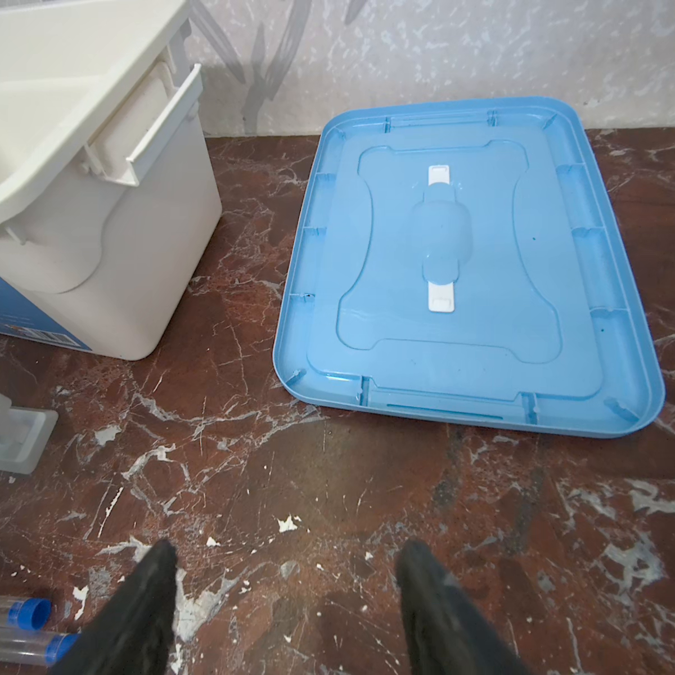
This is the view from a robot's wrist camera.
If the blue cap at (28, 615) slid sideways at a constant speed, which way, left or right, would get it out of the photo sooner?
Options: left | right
left
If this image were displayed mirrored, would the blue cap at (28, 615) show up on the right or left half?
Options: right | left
right
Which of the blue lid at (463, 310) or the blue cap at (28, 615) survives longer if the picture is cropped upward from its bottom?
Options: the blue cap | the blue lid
the blue lid
